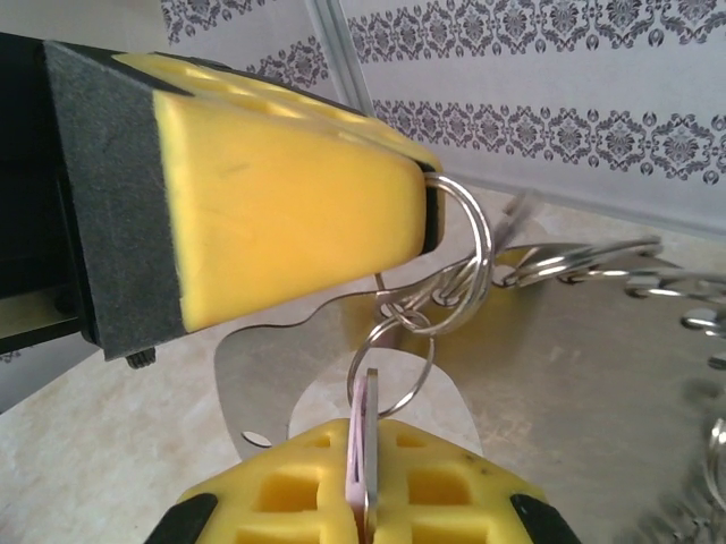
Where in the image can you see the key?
(355, 431)

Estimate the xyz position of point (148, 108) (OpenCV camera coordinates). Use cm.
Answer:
(-3.0, -2.3, 6.1)

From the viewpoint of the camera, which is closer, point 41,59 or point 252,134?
point 252,134

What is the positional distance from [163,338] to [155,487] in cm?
41.9

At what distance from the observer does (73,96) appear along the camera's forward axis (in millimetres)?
74

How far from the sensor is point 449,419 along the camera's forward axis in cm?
37.0

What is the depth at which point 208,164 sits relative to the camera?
6.1 centimetres

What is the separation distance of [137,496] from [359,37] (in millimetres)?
696

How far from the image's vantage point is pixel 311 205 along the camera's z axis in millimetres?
64

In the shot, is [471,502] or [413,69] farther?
[413,69]

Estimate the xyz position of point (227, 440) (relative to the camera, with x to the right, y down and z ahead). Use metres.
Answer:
(-0.131, 0.158, 0.429)

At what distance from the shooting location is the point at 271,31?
684 mm

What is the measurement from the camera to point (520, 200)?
56.9 centimetres

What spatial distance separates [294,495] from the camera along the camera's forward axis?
73mm

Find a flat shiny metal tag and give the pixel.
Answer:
(267,363)

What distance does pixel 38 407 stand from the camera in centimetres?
57.3

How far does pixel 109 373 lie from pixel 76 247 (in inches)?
22.52

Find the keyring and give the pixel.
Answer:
(454, 297)

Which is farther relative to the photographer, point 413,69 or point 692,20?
point 413,69

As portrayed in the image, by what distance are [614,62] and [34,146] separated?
513 millimetres
